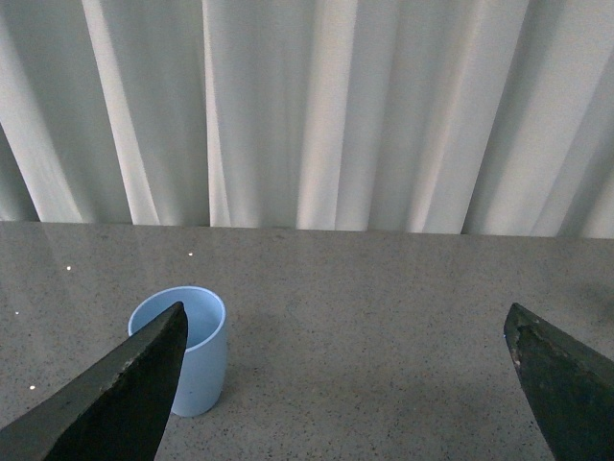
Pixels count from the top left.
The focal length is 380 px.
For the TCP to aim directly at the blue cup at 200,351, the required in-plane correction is 0.092 m to the left and 0.158 m down.
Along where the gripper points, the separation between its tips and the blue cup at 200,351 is 0.137 m.
